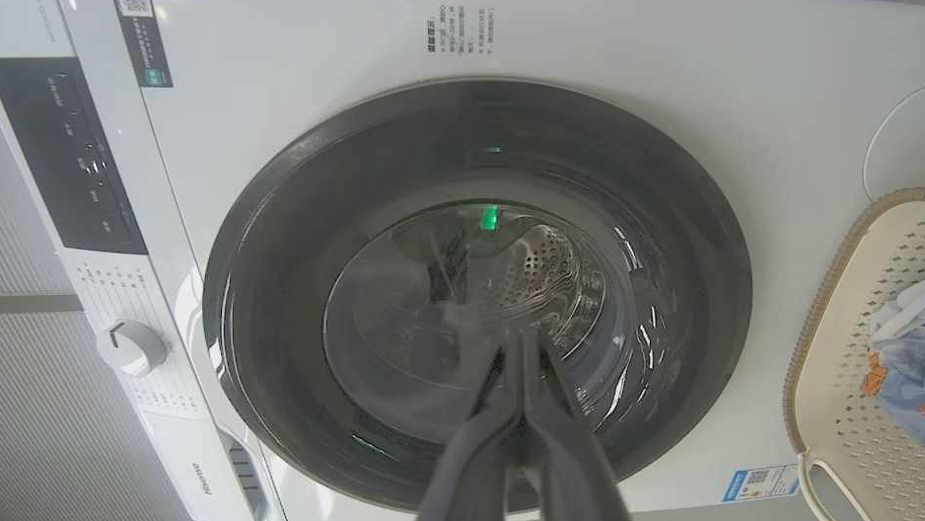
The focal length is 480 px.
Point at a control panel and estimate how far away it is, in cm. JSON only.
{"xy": [65, 157], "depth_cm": 36.0}
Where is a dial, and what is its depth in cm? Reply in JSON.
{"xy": [133, 347], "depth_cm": 43.3}
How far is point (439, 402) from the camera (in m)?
0.546
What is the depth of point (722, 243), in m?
0.394
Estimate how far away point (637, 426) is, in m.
0.521
